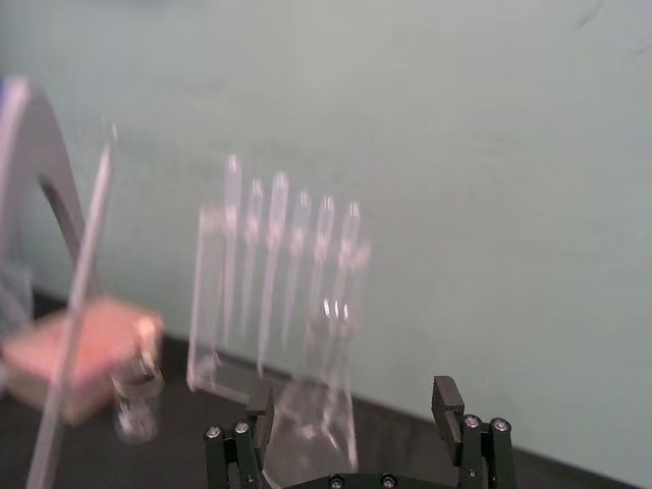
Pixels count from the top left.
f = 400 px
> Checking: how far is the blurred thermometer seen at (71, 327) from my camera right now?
7.9 inches
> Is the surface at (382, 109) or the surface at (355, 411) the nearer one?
The surface at (355, 411)
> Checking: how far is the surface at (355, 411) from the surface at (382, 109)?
16.9 inches
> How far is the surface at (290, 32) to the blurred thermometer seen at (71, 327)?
22.5 inches
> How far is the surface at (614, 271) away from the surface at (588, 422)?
10.1 inches
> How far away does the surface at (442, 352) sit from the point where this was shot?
26.8 inches
